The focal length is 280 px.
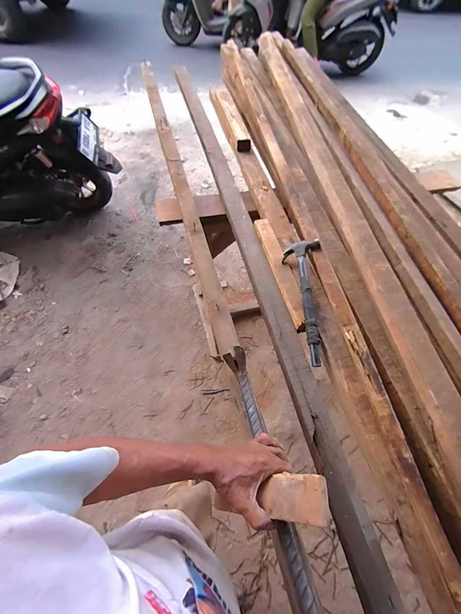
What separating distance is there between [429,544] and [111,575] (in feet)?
1.784

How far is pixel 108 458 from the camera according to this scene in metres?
0.345

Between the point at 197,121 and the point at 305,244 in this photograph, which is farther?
the point at 197,121

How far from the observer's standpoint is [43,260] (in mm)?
1784

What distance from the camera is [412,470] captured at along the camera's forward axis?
0.510m

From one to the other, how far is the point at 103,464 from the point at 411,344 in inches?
24.45

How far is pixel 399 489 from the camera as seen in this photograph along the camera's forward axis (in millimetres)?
538

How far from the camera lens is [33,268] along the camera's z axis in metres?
1.754

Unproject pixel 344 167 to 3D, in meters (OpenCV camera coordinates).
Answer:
(0.370, -0.452, 0.911)

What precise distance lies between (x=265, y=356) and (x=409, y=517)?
1.005 metres

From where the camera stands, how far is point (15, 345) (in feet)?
4.984

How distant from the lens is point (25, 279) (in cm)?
173.0

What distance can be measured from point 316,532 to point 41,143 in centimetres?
218.5

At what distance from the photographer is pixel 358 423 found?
1.962 ft

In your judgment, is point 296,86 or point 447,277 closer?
point 447,277

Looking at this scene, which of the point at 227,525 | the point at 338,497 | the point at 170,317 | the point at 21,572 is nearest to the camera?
the point at 21,572

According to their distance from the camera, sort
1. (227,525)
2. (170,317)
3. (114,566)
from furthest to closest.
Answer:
1. (170,317)
2. (227,525)
3. (114,566)

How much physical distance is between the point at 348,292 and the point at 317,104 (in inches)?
34.40

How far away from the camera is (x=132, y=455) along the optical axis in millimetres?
403

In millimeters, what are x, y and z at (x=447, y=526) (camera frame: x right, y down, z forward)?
(409, 413, 529)

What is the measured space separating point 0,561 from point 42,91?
1.698 m

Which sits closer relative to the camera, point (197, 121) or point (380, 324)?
point (380, 324)

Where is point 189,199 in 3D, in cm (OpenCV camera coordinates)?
(-13.1, -34.8, 90.8)
